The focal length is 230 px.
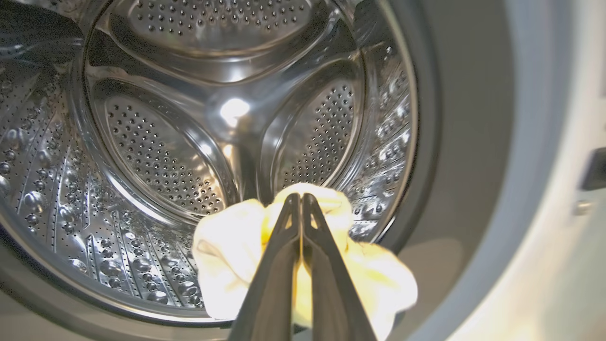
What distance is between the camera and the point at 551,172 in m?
0.09

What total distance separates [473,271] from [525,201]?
3.6 cm

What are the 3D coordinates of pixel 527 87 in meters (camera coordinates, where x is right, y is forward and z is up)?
(0.074, 0.073, 0.026)

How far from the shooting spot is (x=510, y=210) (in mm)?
87

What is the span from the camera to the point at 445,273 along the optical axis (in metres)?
0.11

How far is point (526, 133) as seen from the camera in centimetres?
7.7

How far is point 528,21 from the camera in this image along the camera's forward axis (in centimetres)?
6.6

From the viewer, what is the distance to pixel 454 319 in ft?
0.35

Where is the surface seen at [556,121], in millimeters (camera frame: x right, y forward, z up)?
(94, 80, 16)

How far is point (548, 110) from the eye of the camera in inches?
2.98

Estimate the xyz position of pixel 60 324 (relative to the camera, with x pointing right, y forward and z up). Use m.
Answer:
(-0.171, 0.151, -0.112)

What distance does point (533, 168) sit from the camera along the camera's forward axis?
3.24 inches

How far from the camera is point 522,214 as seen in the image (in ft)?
0.29
